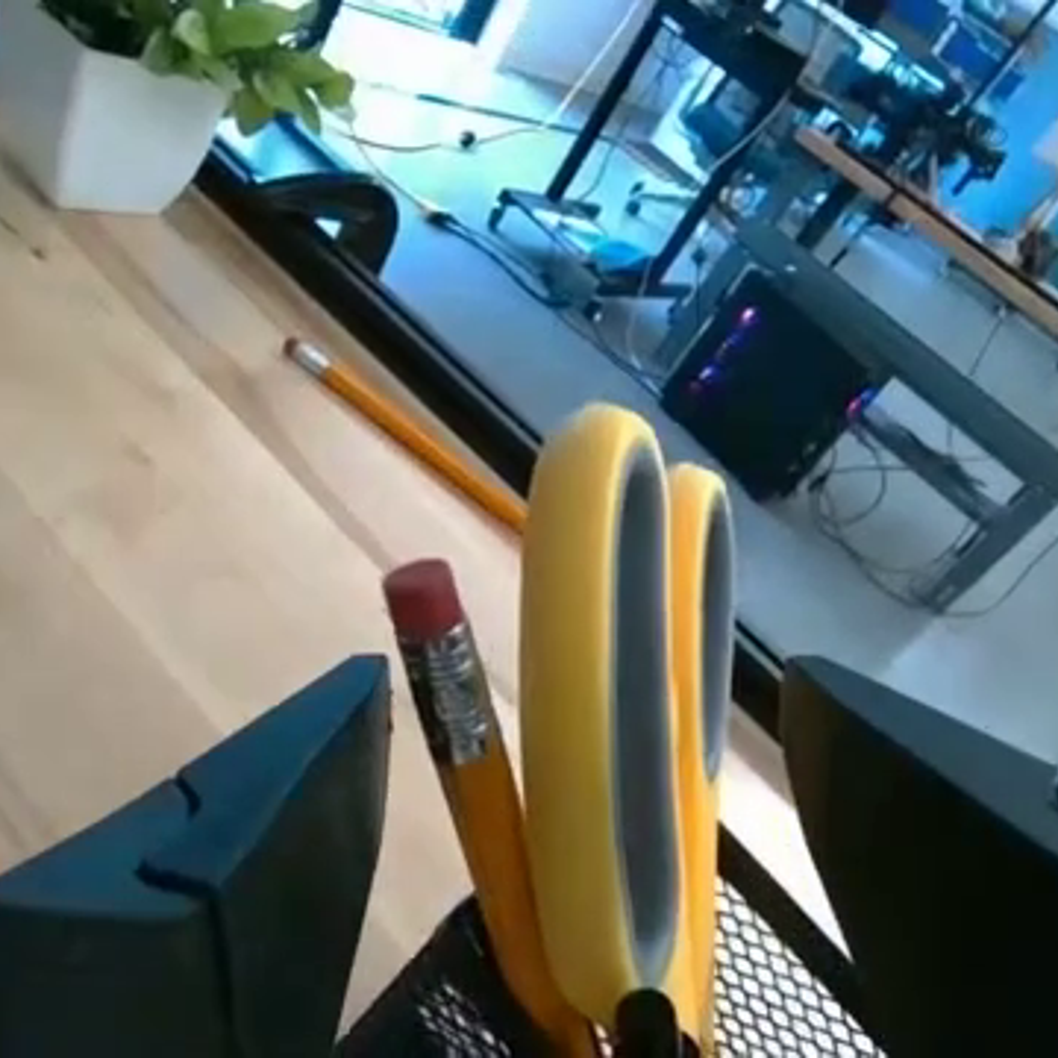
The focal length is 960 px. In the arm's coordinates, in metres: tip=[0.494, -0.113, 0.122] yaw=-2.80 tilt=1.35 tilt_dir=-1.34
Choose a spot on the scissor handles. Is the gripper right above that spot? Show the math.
Scissor handles: at (577, 692)
Going straight down, the gripper lands: below the picture
Error right in the picture ≈ -0.012 m
Error up in the picture ≈ -0.016 m (as if seen from straight overhead; perspective puts the point's pixel above the landing spot)
Picture right, in the arm's axes = (cos(yaw), sin(yaw)) = (cos(-2.80), sin(-2.80)) = (-0.942, -0.335)
Picture up, in the arm's axes = (-sin(yaw), cos(yaw)) = (0.335, -0.942)
Move = error right × picture right + error up × picture up = -0.012 × (-0.942, -0.335) + (-0.016) × (0.335, -0.942) = (0.006, 0.019) m
New position = tip + move = (0.494, -0.113) + (0.006, 0.019) = (0.500, -0.094) m
Distance to move = √(0.006² + 0.019²) = 0.01992 m
Lined up (within 0.02 m)? 0.01992 < 0.02, so yes
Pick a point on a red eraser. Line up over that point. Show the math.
Red eraser: at (424, 601)
Going straight down, the gripper lands: below the picture
Error right in the picture ≈ -0.027 m
Error up in the picture ≈ -0.010 m (as if seen from straight overhead; perspective puts the point's pixel above the landing spot)
Picture right, in the arm's axes = (cos(yaw), sin(yaw)) = (cos(-2.80), sin(-2.80)) = (-0.942, -0.335)
Picture up, in the arm's axes = (-sin(yaw), cos(yaw)) = (0.335, -0.942)
Move = error right × picture right + error up × picture up = -0.027 × (-0.942, -0.335) + (-0.010) × (0.335, -0.942) = (0.022, 0.018) m
New position = tip + move = (0.494, -0.113) + (0.022, 0.018) = (0.516, -0.095) m
Distance to move = √(0.022² + 0.018²) = 0.028 m
Lined up already (within 0.02 m)? 0.028 ≥ 0.02, so no
